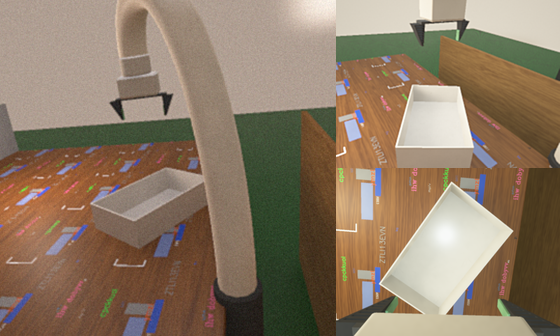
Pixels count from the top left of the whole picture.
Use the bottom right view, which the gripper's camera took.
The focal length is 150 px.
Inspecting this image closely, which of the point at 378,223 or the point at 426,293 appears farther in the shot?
the point at 426,293

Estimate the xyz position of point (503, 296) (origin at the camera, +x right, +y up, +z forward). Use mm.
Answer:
(170, -134, 460)

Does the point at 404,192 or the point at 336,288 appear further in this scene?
the point at 336,288

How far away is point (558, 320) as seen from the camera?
65.1 cm

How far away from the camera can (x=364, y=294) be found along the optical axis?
0.454m

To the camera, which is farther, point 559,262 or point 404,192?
point 559,262

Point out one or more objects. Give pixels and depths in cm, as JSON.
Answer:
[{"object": "bin", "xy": [446, 253], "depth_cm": 43.3}]

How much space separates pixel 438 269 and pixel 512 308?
0.316 m

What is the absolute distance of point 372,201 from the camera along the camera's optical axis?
0.409 metres

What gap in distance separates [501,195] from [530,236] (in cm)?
61.0

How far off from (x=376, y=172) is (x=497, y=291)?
0.478m

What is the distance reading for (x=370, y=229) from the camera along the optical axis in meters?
0.422

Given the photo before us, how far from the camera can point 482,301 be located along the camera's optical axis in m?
0.463

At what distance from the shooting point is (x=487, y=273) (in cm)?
44.8

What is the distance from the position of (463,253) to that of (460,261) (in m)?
0.024

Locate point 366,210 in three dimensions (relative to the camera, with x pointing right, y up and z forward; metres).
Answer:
(-0.226, 0.115, 0.412)

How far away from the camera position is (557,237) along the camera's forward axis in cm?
68.9

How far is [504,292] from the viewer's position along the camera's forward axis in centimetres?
45.8
